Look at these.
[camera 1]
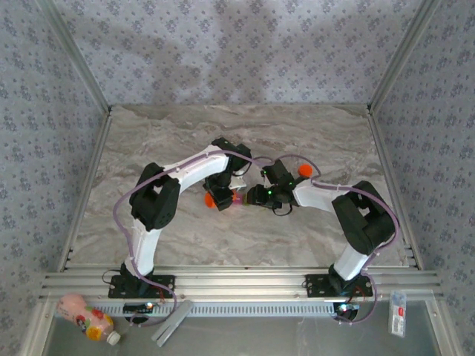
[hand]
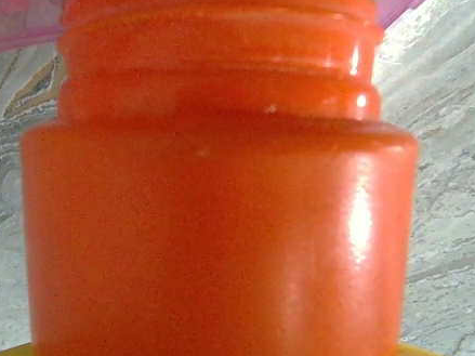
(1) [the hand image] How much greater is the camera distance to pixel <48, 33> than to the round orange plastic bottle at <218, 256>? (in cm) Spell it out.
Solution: four centimetres
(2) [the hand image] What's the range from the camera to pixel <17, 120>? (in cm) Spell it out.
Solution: eleven centimetres
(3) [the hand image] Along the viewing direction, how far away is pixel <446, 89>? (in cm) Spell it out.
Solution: eleven centimetres
